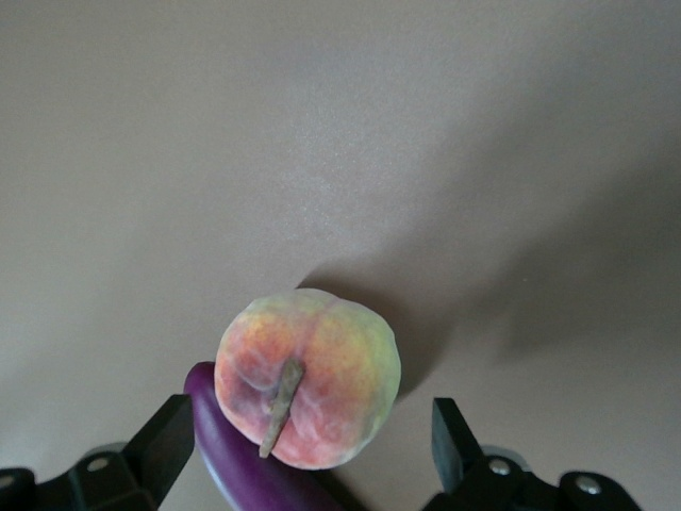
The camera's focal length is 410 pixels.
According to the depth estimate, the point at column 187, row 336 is 250 mm from the camera.
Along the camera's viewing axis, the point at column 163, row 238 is 241 mm out.
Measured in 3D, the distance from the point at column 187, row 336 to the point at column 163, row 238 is 61 mm.
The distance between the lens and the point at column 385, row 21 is 183 mm.
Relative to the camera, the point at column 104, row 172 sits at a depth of 244 mm.
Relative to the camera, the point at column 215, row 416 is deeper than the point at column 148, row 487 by 101 mm.
